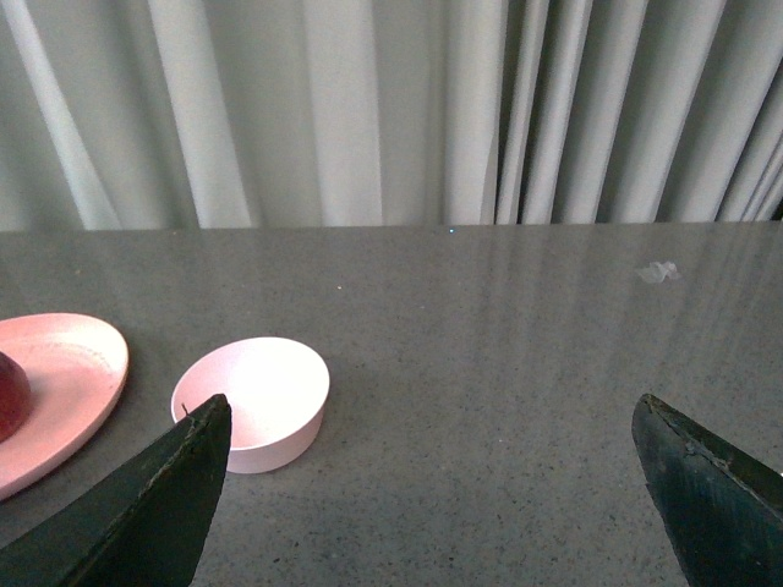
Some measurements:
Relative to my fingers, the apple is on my left.
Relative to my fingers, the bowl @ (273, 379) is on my left.
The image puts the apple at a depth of 40 cm.
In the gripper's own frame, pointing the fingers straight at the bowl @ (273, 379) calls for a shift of 12 cm to the left and 22 cm down.
